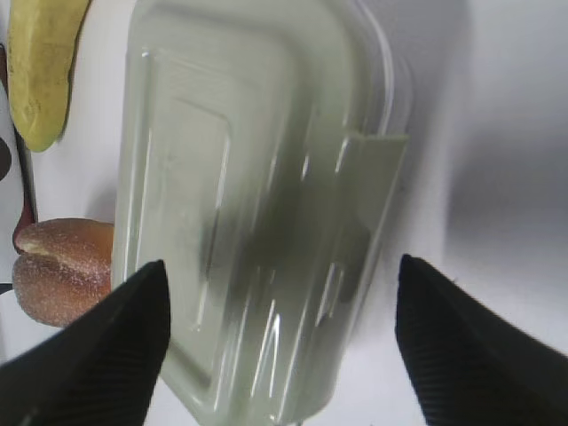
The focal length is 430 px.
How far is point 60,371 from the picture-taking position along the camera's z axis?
6.9 centimetres

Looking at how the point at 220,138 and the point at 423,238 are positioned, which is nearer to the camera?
the point at 220,138

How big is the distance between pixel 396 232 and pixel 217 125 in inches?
2.88

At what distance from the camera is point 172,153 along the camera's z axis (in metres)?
0.135

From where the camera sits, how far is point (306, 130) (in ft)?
0.322

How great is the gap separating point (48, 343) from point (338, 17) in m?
0.085

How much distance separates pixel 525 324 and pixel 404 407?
0.188 ft

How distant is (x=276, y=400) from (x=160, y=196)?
0.072 metres

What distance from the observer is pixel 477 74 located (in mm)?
127

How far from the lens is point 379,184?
104 millimetres

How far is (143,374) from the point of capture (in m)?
0.099

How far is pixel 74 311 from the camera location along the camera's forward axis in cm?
23.7

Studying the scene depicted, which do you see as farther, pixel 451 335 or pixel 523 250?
pixel 523 250

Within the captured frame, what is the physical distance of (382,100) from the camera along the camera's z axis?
3.85 inches

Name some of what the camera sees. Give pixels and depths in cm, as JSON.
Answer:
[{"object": "banana", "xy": [40, 70], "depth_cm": 29.1}, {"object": "bread", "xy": [61, 265], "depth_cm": 23.9}, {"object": "lunch box", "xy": [248, 204], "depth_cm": 11.3}]

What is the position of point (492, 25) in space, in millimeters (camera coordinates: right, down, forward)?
(58, -48, 123)

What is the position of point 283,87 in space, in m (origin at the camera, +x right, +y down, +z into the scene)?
(-0.001, -0.025, 0.099)

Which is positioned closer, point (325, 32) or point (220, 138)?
point (325, 32)
